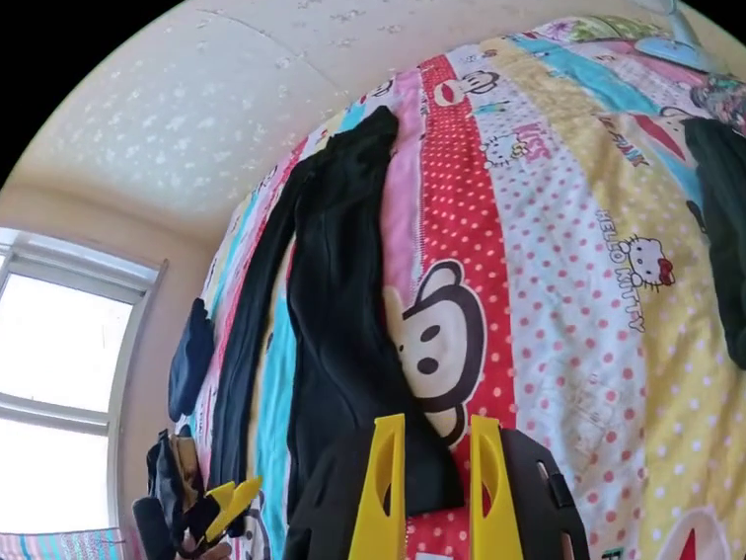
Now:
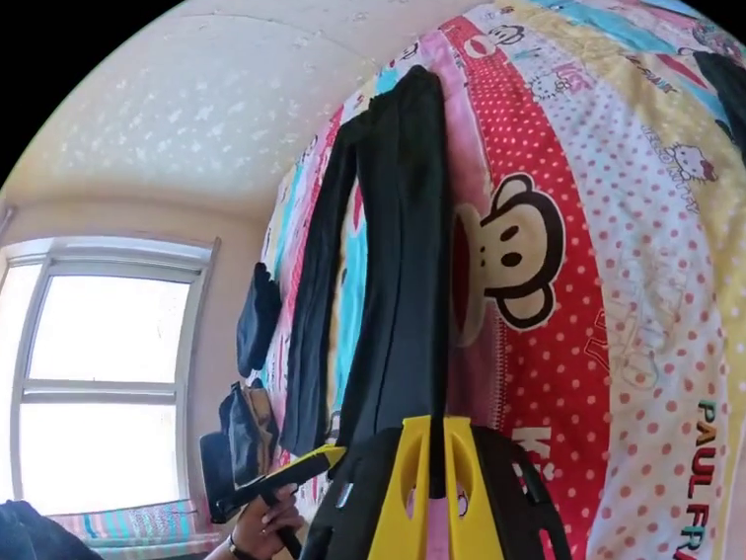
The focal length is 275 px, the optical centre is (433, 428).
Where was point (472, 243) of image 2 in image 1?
[392, 337]
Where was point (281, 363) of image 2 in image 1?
[208, 417]
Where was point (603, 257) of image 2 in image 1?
[522, 380]
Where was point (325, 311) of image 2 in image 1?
[248, 376]
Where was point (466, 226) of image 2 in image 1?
[388, 315]
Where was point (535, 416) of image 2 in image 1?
[438, 543]
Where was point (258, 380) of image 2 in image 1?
[186, 427]
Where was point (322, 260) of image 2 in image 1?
[252, 316]
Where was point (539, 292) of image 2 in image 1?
[451, 411]
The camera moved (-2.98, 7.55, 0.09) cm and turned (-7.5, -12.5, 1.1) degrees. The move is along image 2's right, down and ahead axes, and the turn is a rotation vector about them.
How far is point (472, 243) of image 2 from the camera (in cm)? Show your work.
In image 1: (392, 337)
Lens distortion: too large to triangulate
Estimated depth ≈ 26.3 cm
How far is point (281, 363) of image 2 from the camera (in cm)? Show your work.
In image 1: (208, 417)
Lens distortion: too large to triangulate
Estimated depth ≈ 69.6 cm
